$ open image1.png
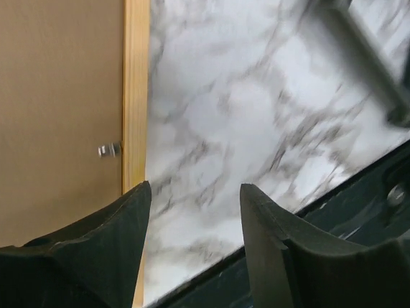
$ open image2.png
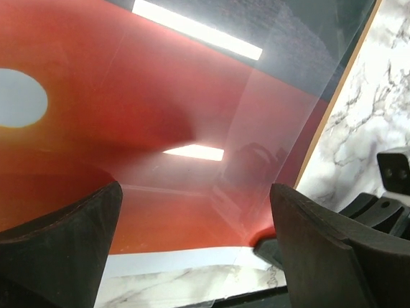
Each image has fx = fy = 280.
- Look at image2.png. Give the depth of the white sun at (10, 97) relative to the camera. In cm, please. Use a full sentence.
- From where the picture was taken, the white sun at (10, 97) is about 11.6 centimeters away.
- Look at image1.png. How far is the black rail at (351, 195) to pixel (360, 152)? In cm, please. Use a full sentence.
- The direct distance between the black rail at (351, 195) and pixel (360, 152) works out to 5.4 centimeters.
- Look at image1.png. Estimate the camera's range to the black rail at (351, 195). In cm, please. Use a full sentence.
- The depth of the black rail at (351, 195) is 33.0 centimeters.
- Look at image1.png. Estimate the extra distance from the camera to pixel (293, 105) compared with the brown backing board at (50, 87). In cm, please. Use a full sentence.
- The offset in depth of pixel (293, 105) relative to the brown backing board at (50, 87) is 9.1 centimeters.
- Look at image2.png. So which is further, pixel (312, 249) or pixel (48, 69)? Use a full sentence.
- In terms of distance to the camera, between pixel (312, 249) and pixel (48, 69) the larger belongs to pixel (48, 69).
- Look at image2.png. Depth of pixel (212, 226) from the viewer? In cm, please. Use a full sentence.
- The camera depth at pixel (212, 226) is 20.9 centimeters.
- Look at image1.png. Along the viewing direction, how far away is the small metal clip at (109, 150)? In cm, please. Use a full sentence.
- The camera sees the small metal clip at (109, 150) at a depth of 19.6 centimeters.
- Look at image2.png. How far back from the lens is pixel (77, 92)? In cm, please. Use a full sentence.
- Looking through the camera, pixel (77, 92) is about 12.8 centimeters away.
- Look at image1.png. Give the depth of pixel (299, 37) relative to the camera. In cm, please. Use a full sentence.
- The camera depth at pixel (299, 37) is 24.8 centimeters.
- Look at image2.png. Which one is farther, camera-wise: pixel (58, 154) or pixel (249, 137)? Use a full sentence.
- For pixel (58, 154) versus pixel (249, 137), the deeper object is pixel (249, 137).
